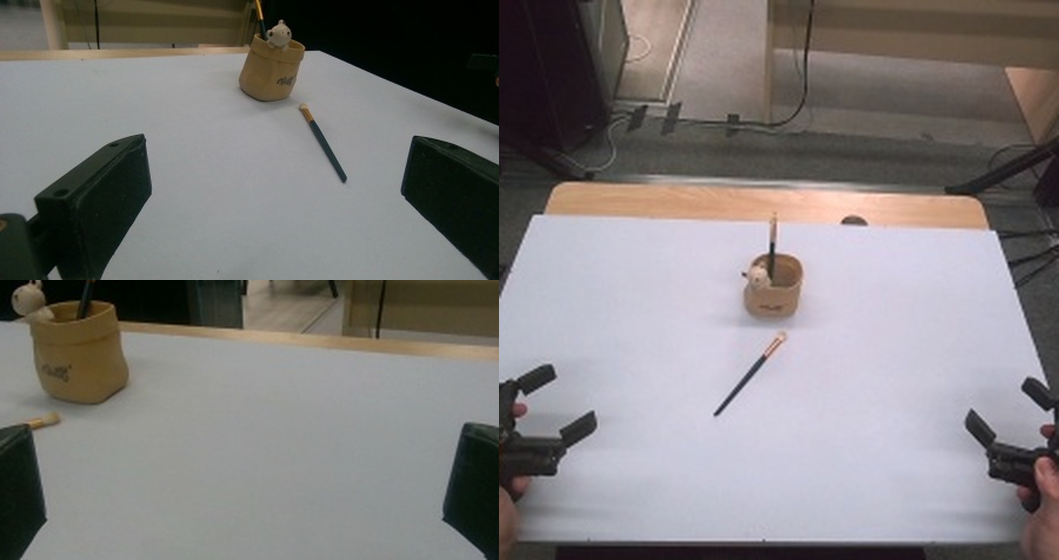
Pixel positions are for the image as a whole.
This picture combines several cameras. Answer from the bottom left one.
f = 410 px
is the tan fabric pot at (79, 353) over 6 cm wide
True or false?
True
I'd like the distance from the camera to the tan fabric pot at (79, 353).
Roughly 0.346 m
